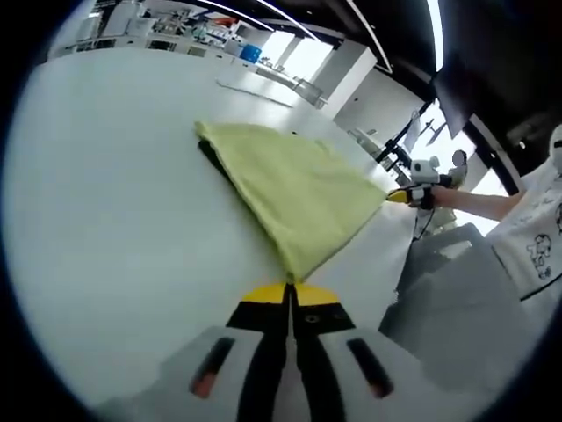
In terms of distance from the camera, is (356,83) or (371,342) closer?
(371,342)

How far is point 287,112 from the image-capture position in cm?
51.7

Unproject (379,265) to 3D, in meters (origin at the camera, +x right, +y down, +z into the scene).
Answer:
(0.123, 0.080, 0.219)

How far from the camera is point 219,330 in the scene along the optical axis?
0.061 metres

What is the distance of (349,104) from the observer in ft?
14.801

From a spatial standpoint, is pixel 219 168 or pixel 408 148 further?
pixel 408 148

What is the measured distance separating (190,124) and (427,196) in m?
0.534

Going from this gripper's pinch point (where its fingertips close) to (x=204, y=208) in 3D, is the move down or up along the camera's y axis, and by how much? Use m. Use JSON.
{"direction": "up", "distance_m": 0.049}

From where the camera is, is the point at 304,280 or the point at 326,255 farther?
the point at 326,255

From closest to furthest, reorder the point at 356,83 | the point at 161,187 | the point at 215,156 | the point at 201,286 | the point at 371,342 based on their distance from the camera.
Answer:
the point at 371,342 → the point at 201,286 → the point at 161,187 → the point at 215,156 → the point at 356,83

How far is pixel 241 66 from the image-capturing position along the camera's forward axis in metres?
1.867

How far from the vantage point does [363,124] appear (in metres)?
4.438

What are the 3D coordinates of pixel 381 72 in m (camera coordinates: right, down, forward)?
(2.615, -3.762, 3.704)

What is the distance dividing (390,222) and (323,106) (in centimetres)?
435.6

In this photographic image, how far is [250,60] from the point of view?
1.968 metres

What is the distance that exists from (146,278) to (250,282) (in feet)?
0.233

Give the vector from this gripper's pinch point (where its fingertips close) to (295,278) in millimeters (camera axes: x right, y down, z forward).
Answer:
(8, 6, 13)

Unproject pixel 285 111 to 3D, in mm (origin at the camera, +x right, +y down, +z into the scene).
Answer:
(-9, -297, 526)

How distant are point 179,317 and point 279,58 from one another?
6.848 m

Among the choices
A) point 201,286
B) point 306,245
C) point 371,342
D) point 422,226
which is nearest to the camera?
point 371,342

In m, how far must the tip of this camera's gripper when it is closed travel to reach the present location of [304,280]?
0.024

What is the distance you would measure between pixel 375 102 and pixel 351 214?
5.306m

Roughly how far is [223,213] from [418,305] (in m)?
0.269

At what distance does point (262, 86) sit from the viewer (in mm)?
665

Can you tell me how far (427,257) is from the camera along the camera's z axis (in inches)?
11.01

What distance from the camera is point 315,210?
215 mm

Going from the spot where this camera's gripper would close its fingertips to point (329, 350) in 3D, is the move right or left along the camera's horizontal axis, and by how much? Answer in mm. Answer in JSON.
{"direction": "right", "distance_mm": 18}
